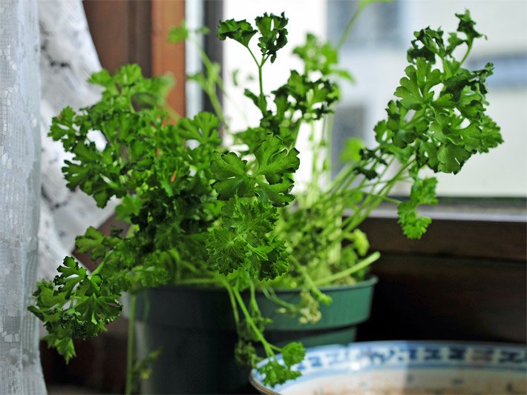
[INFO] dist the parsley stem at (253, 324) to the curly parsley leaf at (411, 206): 4.4 inches
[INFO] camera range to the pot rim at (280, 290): 26.4 inches
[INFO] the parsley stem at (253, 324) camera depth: 23.8 inches
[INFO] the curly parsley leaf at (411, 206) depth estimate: 23.7 inches
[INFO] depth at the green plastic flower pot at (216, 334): 26.3 inches
